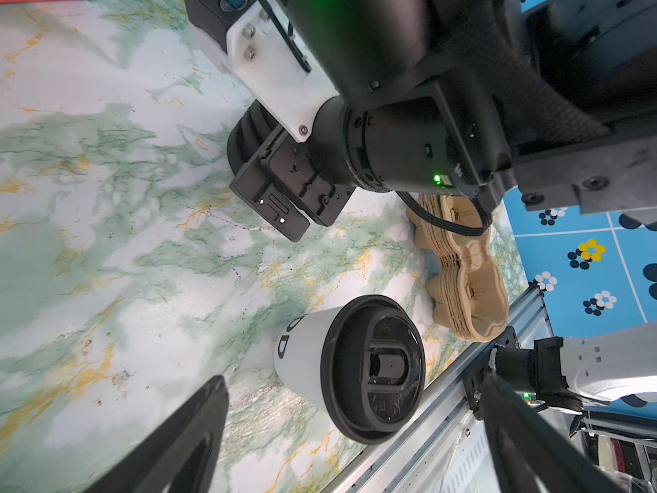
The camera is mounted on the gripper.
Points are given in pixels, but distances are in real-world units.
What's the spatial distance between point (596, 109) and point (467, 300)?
around 12.2 inches
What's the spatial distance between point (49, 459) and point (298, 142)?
around 9.0 inches
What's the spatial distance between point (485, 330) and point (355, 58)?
around 14.8 inches
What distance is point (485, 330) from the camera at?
around 14.5 inches
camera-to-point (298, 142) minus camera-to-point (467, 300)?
around -6.8 inches
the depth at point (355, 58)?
around 3.7 inches
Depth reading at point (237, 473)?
around 9.6 inches
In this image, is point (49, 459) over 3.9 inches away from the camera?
yes
